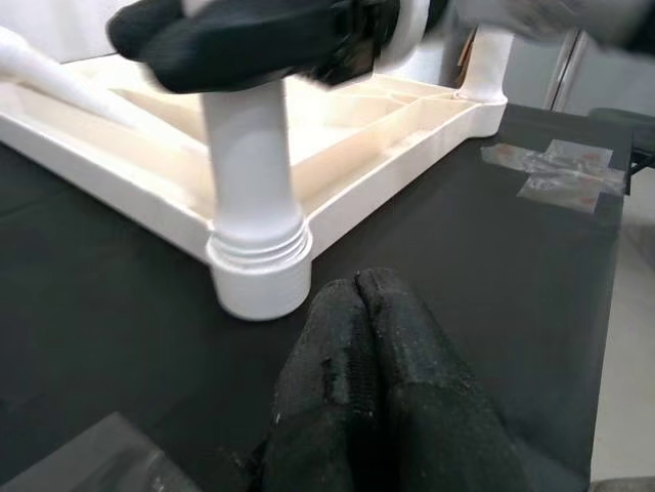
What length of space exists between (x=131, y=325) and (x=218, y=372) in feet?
0.215

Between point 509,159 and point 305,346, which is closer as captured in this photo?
point 305,346

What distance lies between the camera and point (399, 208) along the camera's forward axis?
1.172ft

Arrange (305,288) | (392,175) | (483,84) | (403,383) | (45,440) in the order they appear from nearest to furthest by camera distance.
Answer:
(403,383) < (45,440) < (305,288) < (392,175) < (483,84)

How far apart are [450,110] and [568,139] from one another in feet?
0.512

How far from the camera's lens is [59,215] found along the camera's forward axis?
0.326 m

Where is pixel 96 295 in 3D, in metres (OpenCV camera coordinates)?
(-0.146, 0.031, 0.256)

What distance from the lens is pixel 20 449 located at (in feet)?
0.593

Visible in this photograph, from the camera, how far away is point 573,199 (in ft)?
1.262

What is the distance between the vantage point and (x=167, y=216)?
0.276 metres

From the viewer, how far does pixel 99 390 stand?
205mm

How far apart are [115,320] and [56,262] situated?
0.080 m

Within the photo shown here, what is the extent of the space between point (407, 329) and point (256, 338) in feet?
0.569

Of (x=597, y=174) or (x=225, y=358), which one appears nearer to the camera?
(x=225, y=358)

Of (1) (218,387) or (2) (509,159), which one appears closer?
(1) (218,387)

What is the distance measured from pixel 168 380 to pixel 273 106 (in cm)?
14.6

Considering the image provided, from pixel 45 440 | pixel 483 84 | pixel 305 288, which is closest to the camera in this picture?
pixel 45 440

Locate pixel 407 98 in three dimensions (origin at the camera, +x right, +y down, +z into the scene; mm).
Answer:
(95, -179, 504)

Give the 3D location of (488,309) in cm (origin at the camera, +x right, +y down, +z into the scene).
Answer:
(10.1, 4.1, 26.3)

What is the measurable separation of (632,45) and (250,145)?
200mm

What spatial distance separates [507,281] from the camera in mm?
285

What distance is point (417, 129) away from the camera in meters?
0.503

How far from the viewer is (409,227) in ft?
1.096
